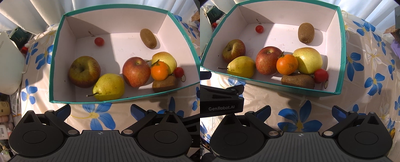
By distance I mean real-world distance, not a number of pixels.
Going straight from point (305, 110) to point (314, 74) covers 88 mm.
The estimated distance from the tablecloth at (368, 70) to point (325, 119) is 210 mm.
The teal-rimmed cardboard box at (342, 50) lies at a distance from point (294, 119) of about 178 mm.
